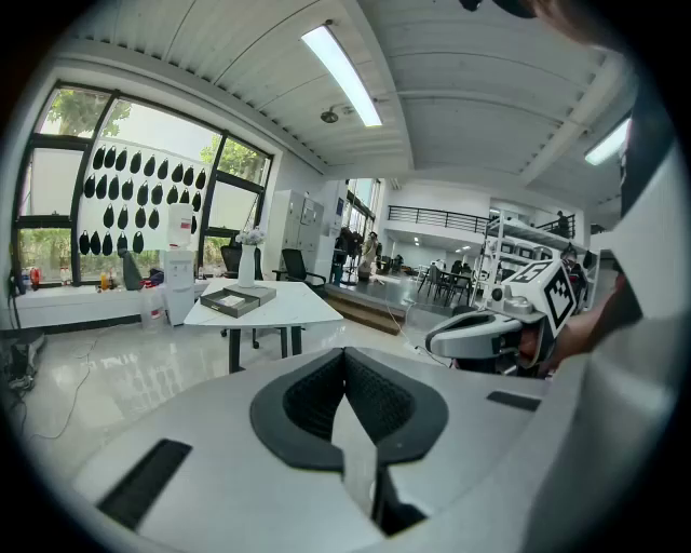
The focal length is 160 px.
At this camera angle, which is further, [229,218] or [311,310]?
[229,218]

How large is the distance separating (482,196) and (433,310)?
5.152 m

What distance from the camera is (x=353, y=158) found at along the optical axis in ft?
9.247

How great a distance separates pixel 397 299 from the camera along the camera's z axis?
3140 mm

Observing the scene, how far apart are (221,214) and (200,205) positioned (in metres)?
0.372

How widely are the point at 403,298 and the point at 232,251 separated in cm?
314.7

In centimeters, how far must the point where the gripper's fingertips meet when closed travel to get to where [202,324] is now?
65.9

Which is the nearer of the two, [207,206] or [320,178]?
[207,206]

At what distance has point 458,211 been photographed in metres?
4.963

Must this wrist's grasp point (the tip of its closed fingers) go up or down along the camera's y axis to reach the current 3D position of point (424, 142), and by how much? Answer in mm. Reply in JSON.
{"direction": "up", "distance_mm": 1916}

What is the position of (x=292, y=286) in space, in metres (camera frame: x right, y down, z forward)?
(-0.386, 0.111, 1.201)

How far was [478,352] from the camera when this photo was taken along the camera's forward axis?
0.123 m

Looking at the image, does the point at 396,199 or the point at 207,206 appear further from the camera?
the point at 396,199

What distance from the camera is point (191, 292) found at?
142.5 centimetres

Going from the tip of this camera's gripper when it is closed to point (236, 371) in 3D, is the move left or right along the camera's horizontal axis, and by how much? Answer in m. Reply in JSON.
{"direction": "left", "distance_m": 0.568}

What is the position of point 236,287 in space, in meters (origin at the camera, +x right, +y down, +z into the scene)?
(-0.585, 0.087, 0.805)

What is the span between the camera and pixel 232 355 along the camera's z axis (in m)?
0.682

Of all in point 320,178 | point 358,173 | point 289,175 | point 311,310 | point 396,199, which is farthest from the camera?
point 396,199

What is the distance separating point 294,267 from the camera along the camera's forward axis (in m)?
2.125

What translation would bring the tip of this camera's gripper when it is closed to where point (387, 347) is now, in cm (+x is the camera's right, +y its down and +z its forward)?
(55.6, 90.8, 182.3)

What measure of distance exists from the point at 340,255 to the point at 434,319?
2693 mm

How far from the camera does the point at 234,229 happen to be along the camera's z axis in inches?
91.82

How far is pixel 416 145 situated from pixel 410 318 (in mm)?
2802

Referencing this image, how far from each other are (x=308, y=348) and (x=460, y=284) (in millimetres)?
3983

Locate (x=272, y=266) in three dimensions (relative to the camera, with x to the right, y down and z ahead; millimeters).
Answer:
(-1092, -93, 2411)

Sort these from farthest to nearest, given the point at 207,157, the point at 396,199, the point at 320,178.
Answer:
the point at 396,199, the point at 320,178, the point at 207,157

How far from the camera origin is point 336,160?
301.3 centimetres
